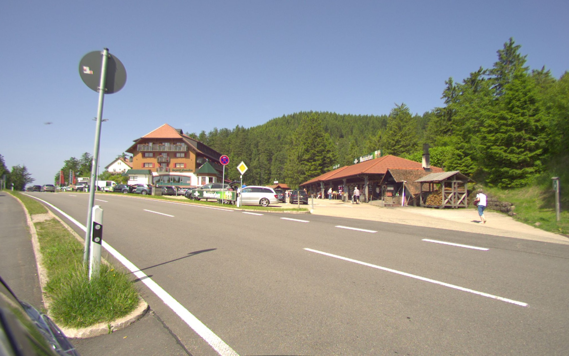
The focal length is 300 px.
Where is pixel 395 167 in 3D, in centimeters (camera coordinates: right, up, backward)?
(1328, 103, -3397)

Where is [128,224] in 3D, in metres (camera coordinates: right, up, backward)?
(-5.50, -1.66, -10.71)

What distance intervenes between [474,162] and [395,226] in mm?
19645

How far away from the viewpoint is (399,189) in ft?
99.3

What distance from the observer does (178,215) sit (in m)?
13.6

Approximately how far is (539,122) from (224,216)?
21885mm

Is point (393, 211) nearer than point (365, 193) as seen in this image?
Yes

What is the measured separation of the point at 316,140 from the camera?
249 feet

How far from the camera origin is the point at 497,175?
70.4ft

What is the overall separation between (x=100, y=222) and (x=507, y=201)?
23.2 m

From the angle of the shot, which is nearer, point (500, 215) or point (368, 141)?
point (500, 215)

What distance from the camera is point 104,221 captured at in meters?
11.5

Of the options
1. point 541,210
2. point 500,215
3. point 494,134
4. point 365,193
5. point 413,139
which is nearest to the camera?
point 541,210

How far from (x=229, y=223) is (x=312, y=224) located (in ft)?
10.1

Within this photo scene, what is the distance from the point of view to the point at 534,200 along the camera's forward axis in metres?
17.8

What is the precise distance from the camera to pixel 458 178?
936 inches

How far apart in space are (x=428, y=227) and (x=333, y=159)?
2594 inches

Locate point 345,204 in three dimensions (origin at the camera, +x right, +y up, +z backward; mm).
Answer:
(6956, -2879, -31385)

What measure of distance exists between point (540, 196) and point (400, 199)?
11.5 metres

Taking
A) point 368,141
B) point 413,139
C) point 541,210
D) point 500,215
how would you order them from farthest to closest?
1. point 368,141
2. point 413,139
3. point 500,215
4. point 541,210

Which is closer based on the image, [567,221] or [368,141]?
[567,221]

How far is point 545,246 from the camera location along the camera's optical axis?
8.01 m

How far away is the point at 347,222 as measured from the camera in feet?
39.8
